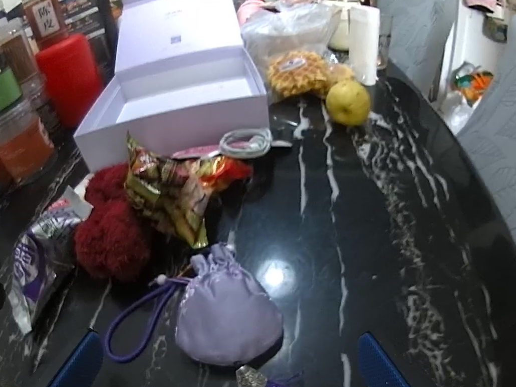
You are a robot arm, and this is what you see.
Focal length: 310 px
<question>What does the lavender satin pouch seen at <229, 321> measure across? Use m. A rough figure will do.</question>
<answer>Somewhere near 0.06 m.</answer>
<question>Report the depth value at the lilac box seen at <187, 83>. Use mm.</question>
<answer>Looks like 473 mm.</answer>
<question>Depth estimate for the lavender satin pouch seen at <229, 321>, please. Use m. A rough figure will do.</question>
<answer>I'd say 0.17 m.</answer>
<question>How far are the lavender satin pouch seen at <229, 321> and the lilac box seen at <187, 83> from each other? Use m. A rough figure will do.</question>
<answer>Somewhere around 0.44 m.</answer>
